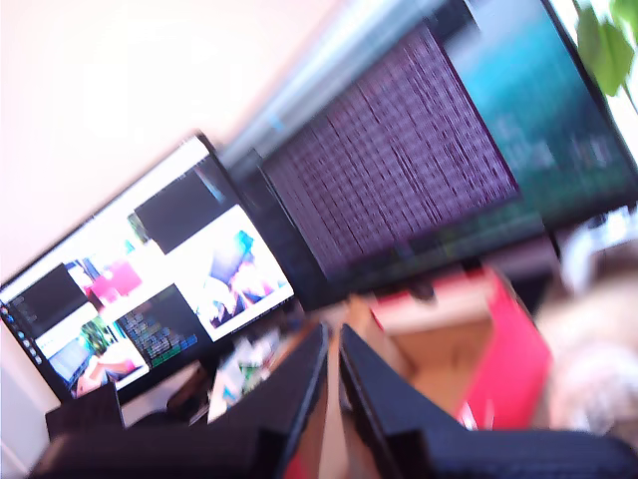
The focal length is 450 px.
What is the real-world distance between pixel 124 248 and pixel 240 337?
1.015 ft

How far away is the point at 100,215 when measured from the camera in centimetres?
94.7

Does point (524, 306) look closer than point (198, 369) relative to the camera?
Yes

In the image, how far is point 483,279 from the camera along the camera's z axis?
1.579ft

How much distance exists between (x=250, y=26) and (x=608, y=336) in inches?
27.33

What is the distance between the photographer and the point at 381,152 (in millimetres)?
567

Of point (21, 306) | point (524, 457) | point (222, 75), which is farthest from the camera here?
point (21, 306)

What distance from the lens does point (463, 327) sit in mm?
538

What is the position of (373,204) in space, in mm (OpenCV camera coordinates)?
(66, -48, 613)

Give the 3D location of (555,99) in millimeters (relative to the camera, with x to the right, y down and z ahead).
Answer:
(211, -128, 417)

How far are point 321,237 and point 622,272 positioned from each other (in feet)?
1.315

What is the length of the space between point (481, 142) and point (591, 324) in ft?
0.772

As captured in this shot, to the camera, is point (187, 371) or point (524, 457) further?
point (187, 371)

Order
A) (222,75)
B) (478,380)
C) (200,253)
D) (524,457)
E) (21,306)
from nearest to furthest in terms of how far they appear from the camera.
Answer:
(524,457), (478,380), (222,75), (200,253), (21,306)

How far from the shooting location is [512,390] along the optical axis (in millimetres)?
433

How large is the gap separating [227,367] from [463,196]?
1.957ft

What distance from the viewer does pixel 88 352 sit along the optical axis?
106.0 cm

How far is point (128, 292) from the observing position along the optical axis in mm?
988

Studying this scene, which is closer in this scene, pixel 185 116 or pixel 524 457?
pixel 524 457

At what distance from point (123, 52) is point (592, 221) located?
0.813 m

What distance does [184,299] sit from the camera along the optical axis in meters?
0.969

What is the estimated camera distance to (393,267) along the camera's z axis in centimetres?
64.1

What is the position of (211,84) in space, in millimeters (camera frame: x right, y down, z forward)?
(-203, -279, 819)
